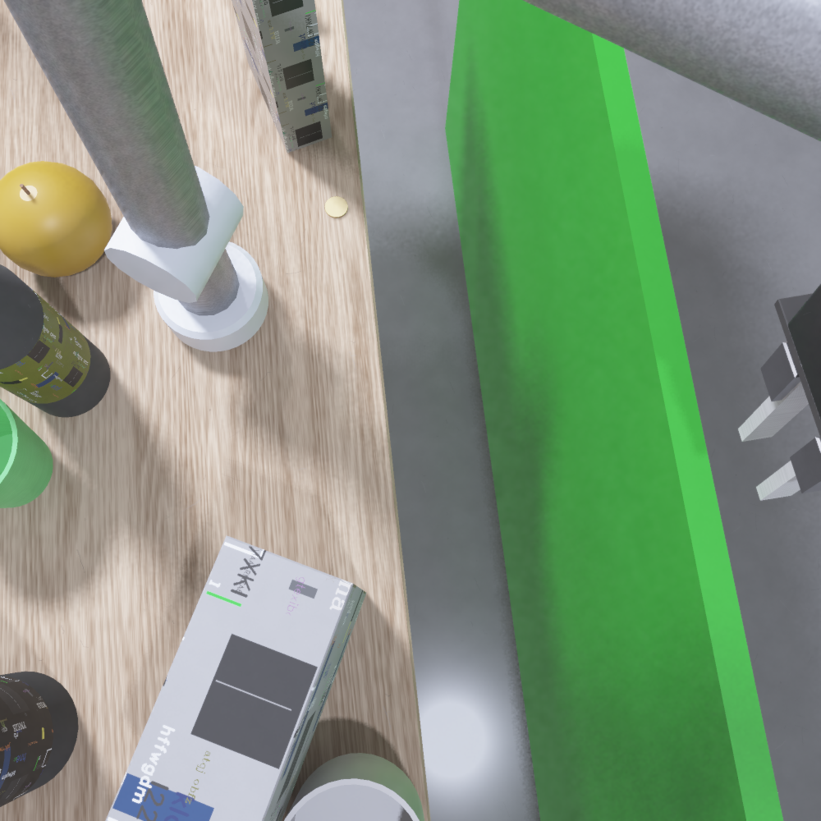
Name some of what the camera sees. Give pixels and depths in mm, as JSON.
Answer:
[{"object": "coin", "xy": [336, 207], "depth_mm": 617}]

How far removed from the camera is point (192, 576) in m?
0.547

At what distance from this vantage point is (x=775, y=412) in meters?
0.392

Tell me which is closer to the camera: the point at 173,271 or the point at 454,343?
the point at 173,271

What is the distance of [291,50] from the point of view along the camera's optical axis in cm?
52.4

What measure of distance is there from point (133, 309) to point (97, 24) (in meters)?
0.340

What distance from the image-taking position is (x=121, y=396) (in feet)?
1.896

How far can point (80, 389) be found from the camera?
21.36 inches

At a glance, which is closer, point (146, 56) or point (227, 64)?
point (146, 56)

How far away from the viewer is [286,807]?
1.653 ft

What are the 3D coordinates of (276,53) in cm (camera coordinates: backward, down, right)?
(-52.1, -23.7, -8.9)

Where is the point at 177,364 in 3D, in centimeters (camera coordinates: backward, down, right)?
(-58.5, -3.5, -17.3)

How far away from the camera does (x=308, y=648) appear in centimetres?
35.0

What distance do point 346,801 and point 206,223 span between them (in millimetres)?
376

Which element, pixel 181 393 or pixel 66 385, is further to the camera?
pixel 181 393

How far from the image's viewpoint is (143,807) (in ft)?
1.092

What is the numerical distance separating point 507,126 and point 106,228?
1.533 feet

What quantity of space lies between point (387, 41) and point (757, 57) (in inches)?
54.52
